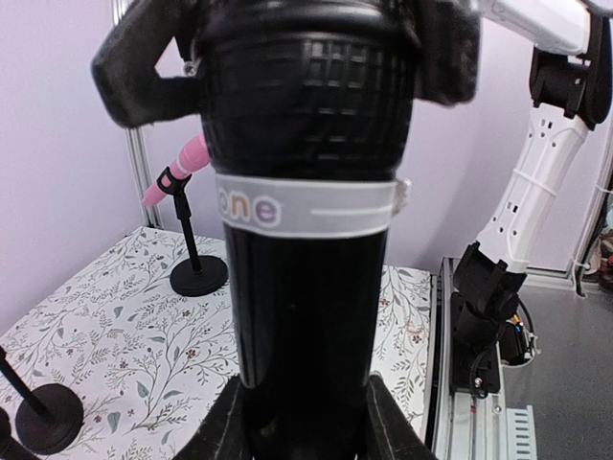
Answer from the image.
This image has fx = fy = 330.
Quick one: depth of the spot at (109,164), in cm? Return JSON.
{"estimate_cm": 67.6}

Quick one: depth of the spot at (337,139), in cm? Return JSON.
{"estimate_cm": 5.0}

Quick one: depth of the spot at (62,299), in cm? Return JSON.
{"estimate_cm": 51.7}

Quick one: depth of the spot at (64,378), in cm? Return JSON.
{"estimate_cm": 35.9}

